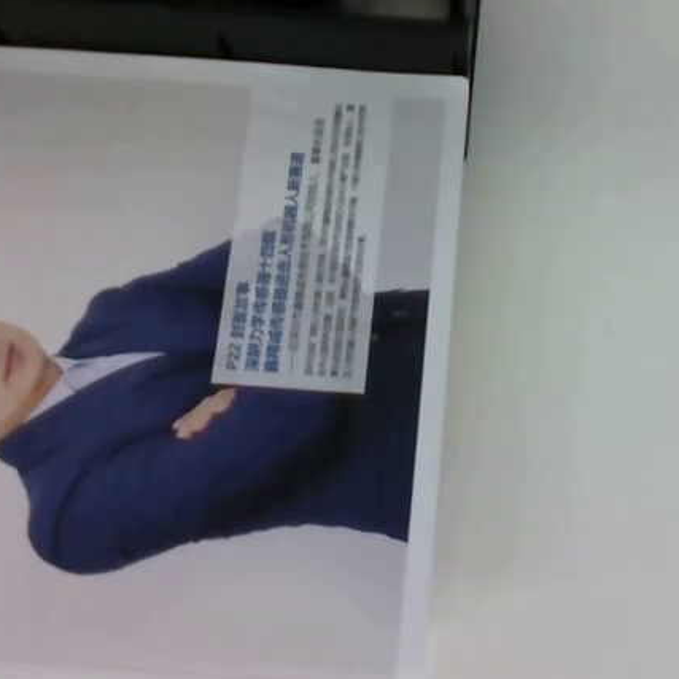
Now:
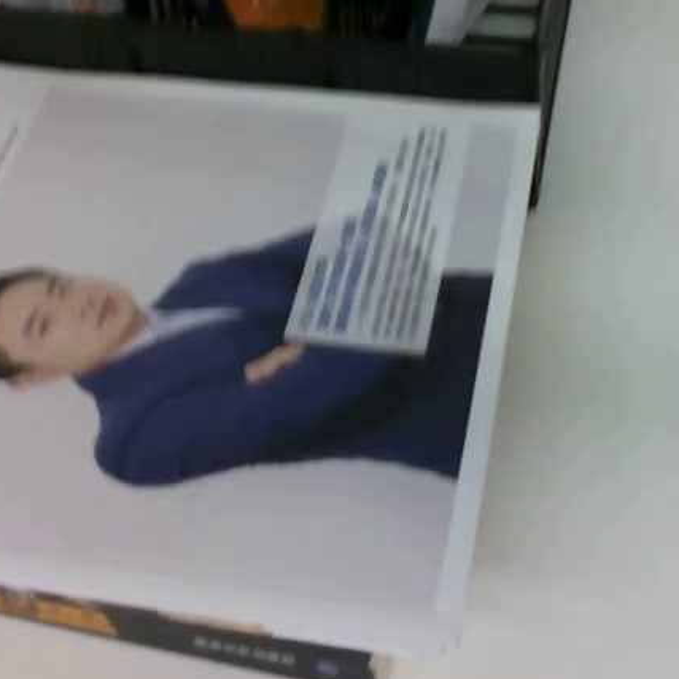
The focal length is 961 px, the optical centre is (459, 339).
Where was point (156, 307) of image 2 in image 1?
[67, 356]
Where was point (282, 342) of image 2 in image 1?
[210, 389]
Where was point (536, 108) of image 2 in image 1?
[464, 79]
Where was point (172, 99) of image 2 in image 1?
[44, 80]
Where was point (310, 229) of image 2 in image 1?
[225, 245]
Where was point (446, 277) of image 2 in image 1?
[379, 297]
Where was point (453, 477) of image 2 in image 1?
[403, 540]
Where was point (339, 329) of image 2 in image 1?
[270, 369]
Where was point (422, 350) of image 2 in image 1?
[360, 387]
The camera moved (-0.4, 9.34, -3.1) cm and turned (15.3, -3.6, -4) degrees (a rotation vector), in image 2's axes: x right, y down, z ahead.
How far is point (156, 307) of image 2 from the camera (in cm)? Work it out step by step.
Match in image 1: (67, 356)
Lens distortion: small
With the camera's turn undone = (67, 356) rotated by (-15.3, 3.6, 4) degrees = (114, 590)
Shift in y = 590 − 307 = 283 px
Pixels from centre = 590 − 339 = 251 px
Depth = (focal length × move down − pixels from centre × move ahead) ÷ shift = (961 × 9.34 − 251 × (-3.1)) ÷ 283 = (8975.74 − (-778.1)) ÷ 283 = 9753.84 ÷ 283 = 34.5 cm
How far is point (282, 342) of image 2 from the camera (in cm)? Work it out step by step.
Match in image 1: (210, 389)
Lens distortion: small
With the camera's turn undone = (210, 389) rotated by (-15.3, 3.6, 4) degrees = (251, 637)
Shift in y = 637 − 342 = 295 px
Pixels from centre = 637 − 339 = 298 px
Depth = (focal length × move down − pixels from centre × move ahead) ÷ shift = (961 × 9.34 − 298 × (-3.1)) ÷ 295 = (8975.74 − (-923.8)) ÷ 295 = 9899.54 ÷ 295 = 33.6 cm
